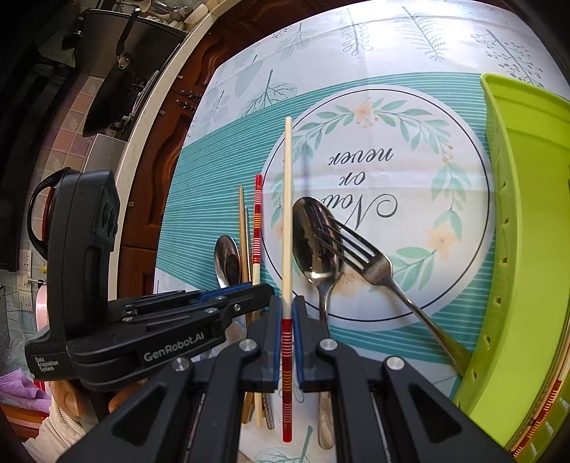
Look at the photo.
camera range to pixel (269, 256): 18.9 centimeters
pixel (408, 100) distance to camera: 12.7 centimeters
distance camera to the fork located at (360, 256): 14.0 centimeters
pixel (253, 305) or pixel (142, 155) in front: pixel (253, 305)
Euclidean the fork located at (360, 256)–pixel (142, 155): 48.8 centimeters
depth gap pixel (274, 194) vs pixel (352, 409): 15.0 centimeters
